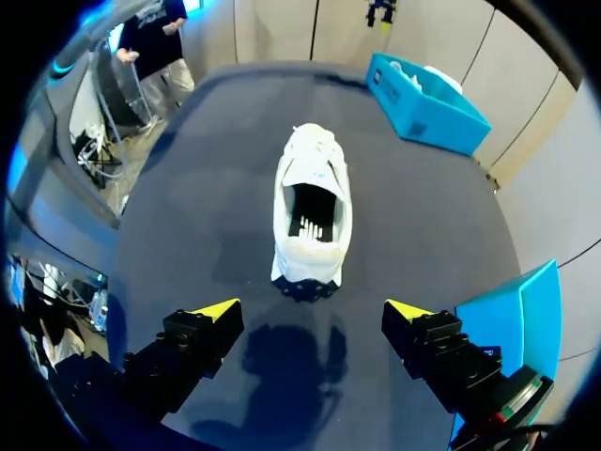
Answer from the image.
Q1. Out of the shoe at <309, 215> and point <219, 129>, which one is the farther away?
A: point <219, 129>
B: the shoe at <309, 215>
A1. A

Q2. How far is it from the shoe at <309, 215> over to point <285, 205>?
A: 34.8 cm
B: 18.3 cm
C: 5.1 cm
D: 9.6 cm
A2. C

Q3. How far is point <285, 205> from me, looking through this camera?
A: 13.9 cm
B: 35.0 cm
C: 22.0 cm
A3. C

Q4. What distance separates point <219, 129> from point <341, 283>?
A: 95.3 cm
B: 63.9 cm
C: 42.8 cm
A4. C

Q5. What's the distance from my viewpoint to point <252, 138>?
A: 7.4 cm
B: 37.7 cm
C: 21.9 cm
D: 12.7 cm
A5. B

